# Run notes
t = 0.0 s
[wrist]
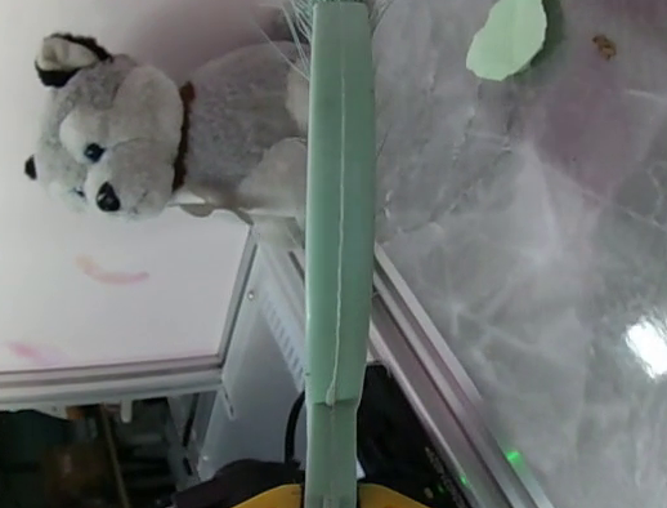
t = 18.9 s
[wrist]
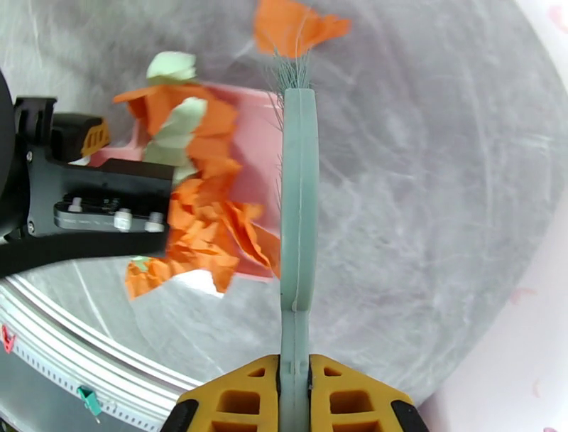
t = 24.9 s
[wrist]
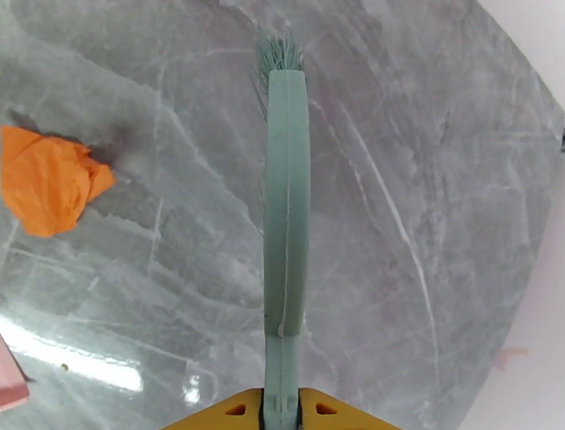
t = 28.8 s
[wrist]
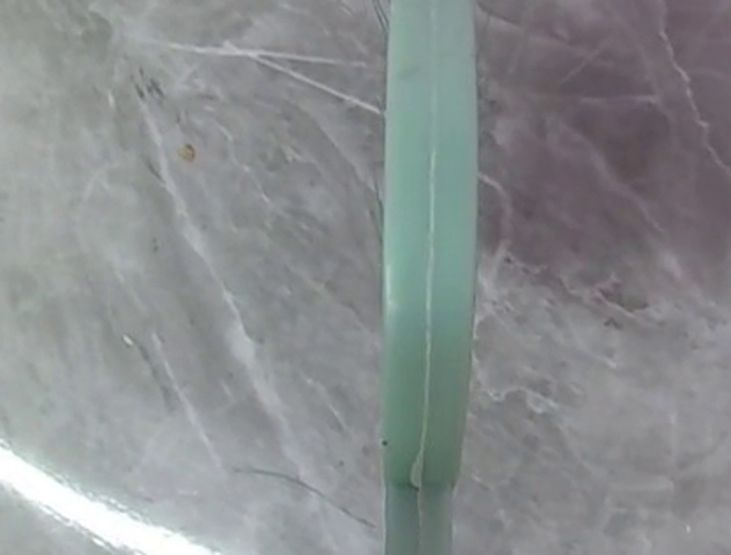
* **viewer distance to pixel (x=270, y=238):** 25.5 cm
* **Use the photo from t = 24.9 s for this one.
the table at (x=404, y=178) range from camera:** 27.3 cm
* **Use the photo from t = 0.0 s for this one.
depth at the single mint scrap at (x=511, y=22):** 24.1 cm
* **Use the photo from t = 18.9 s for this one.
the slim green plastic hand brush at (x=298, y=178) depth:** 7.6 cm
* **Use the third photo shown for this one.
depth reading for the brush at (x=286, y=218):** 7.5 cm
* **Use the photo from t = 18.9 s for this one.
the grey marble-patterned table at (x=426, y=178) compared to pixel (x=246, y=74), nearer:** pixel (x=246, y=74)
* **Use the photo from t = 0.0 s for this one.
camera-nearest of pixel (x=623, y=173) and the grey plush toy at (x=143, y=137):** pixel (x=623, y=173)
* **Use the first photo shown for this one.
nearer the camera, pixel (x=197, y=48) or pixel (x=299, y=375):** pixel (x=197, y=48)
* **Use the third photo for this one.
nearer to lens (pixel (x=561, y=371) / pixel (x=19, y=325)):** pixel (x=19, y=325)
